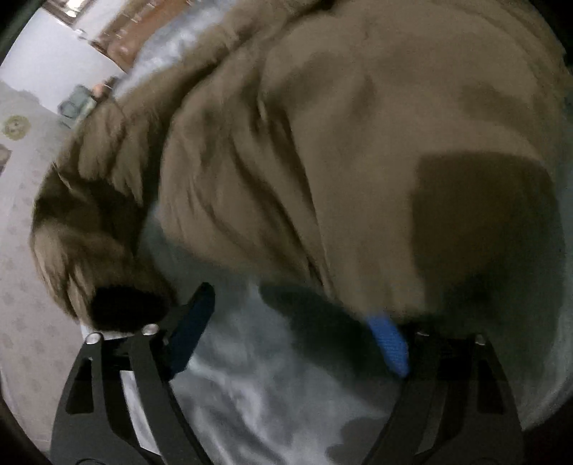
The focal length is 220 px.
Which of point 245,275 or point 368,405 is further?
point 245,275

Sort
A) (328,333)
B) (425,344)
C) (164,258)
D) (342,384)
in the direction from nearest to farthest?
(425,344)
(342,384)
(328,333)
(164,258)

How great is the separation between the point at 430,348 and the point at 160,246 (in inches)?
8.44

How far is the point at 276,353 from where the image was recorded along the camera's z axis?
0.124m

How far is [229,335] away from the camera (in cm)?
13.9

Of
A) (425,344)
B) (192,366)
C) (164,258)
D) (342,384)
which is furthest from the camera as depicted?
(164,258)

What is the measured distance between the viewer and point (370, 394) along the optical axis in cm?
8.6

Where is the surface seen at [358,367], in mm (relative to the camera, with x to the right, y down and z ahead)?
(37, 73, 97)

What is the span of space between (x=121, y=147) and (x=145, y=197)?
0.228ft

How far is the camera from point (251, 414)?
10.8cm

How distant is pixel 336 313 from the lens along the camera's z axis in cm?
11.9

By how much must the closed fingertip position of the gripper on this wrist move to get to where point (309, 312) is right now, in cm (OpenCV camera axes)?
(1.3, 1.5, -0.5)

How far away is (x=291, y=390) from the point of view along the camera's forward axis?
0.342 ft

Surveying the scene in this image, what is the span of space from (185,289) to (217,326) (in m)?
0.043

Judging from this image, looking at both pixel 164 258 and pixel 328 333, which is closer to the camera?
pixel 328 333

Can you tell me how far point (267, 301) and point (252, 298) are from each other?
11 millimetres

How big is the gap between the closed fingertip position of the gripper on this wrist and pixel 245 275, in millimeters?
35

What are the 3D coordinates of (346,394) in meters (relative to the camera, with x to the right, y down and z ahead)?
(0.031, 0.087, 0.091)

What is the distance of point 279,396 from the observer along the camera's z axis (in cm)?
10.4

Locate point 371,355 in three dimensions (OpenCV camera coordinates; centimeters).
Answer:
(4.4, 6.6, 9.7)

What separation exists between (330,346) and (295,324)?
0.083 ft

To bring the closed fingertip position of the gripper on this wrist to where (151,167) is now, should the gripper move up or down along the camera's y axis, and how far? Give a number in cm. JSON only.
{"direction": "up", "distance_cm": 9.9}

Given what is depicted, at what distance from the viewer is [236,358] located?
0.431ft

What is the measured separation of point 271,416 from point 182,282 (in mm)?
124

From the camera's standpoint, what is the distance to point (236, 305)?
0.475 feet

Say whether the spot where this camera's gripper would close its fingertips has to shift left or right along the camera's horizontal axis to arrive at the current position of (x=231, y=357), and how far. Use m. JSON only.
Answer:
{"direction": "left", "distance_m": 0.039}

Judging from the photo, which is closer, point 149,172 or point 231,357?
point 231,357
